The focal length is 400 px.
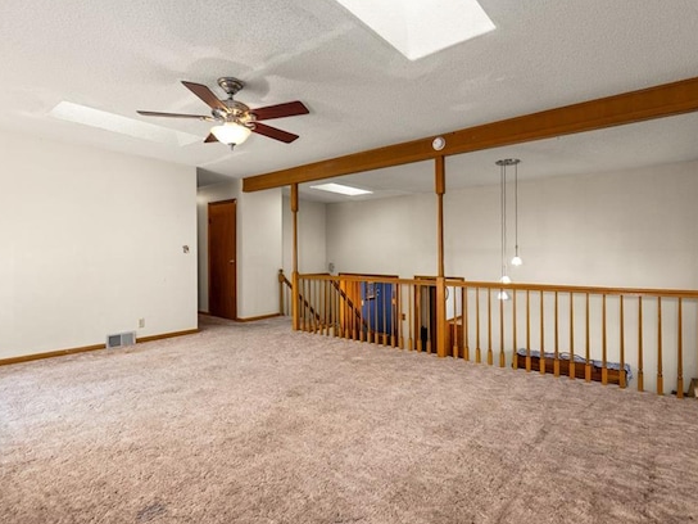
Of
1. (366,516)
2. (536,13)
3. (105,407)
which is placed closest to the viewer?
(366,516)

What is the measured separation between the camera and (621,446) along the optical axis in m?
2.40

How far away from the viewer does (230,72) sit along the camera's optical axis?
9.22 feet

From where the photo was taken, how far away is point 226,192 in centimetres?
700

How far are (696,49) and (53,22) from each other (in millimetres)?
3964

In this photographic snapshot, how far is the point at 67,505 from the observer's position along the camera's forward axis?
1.76 metres

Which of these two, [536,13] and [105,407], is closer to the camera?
[536,13]

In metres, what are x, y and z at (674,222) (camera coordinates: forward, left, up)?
(6.04, -4.71, 0.57)

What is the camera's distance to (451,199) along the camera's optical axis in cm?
814

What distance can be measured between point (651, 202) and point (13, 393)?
8150mm

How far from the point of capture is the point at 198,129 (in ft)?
13.2

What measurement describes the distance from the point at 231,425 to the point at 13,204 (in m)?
3.60

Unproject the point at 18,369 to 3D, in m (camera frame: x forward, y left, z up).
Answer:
(3.90, 3.37, -1.09)

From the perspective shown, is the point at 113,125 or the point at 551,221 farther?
the point at 551,221

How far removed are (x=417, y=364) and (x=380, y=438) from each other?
178 cm

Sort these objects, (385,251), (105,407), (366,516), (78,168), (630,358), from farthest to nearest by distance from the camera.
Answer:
(385,251) > (630,358) > (78,168) > (105,407) > (366,516)

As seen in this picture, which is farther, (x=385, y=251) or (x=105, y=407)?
(x=385, y=251)

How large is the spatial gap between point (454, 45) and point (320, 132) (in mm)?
1979

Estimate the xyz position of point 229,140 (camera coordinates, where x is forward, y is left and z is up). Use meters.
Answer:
(3.06, 0.94, 0.94)

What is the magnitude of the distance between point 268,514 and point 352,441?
2.56ft

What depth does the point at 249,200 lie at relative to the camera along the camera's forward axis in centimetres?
684

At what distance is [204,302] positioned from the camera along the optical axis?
7.59m

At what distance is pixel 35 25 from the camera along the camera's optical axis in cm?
221
